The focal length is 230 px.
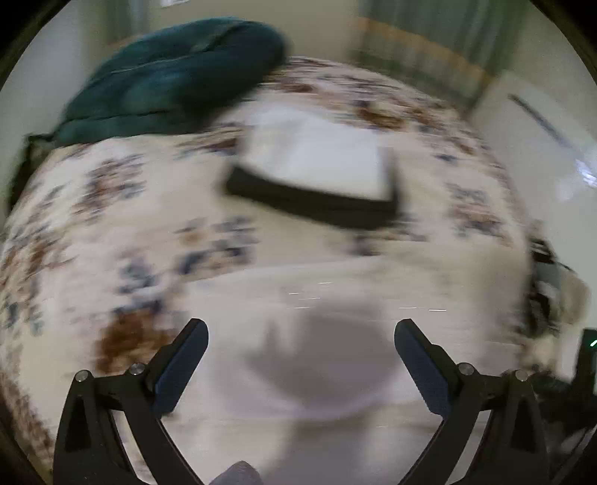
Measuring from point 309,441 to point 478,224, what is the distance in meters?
0.458

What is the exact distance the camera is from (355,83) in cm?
63.6

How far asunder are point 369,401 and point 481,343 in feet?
0.620

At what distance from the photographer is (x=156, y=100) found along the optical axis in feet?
1.023

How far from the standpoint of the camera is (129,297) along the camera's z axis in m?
0.213

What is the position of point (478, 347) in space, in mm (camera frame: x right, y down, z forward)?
(248, 133, 226)

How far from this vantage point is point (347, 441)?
0.558 feet

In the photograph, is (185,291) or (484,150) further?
(484,150)

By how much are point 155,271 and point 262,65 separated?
647 mm

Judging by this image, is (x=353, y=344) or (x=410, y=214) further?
(x=410, y=214)

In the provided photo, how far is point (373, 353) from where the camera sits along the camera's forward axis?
22.3 centimetres

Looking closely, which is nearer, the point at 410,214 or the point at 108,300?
the point at 108,300

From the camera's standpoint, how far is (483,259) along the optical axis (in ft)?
1.015

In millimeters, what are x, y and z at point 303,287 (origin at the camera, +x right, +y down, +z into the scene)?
(4, 39, 254)

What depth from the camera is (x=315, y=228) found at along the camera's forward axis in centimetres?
29.2

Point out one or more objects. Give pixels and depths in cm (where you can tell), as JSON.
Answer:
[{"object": "white board", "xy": [541, 157]}, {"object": "dark teal duvet", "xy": [175, 86], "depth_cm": 31.3}]

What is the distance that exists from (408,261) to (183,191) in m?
0.335

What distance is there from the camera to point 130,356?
179 mm
